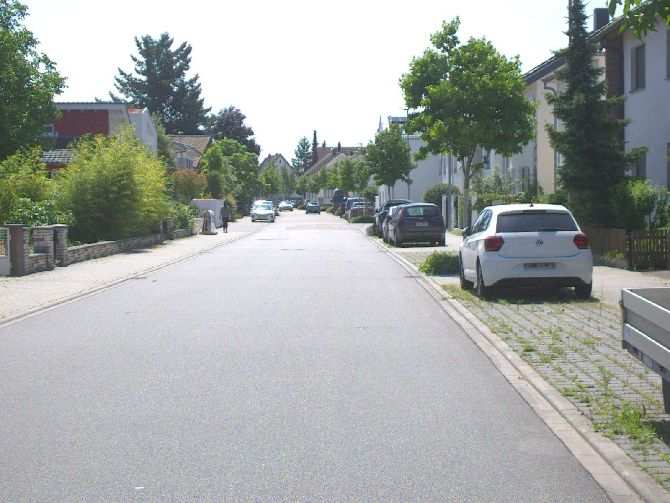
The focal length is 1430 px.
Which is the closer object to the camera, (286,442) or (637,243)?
(286,442)

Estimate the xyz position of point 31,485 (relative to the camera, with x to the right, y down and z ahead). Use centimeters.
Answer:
(-166, 127, 781)

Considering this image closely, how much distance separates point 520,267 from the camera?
2139 centimetres

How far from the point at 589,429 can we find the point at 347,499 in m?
2.82

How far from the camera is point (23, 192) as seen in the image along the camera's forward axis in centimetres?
3888

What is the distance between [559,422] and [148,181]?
1425 inches

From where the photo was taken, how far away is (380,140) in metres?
69.1

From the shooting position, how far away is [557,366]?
13.2 meters

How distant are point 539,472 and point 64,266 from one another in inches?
995

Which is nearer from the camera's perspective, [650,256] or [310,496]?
[310,496]

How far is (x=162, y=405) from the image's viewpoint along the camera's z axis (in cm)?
1078

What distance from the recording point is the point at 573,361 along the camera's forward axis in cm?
1357

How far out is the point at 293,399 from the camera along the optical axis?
36.7 feet

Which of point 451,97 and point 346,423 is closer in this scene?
point 346,423

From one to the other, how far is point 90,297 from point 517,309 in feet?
24.8

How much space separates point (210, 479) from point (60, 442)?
162 cm

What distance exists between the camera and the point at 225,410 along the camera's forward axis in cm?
1058

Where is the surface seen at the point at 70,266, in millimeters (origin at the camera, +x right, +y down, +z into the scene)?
(-6074, 346, 32868)

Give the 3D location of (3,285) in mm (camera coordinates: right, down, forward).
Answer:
(-6008, 604, 25878)

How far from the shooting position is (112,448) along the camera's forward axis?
898cm

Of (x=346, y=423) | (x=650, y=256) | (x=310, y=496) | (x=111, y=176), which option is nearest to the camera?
(x=310, y=496)

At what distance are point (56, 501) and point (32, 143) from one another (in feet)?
139

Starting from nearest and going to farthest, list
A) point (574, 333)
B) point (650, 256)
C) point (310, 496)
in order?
1. point (310, 496)
2. point (574, 333)
3. point (650, 256)
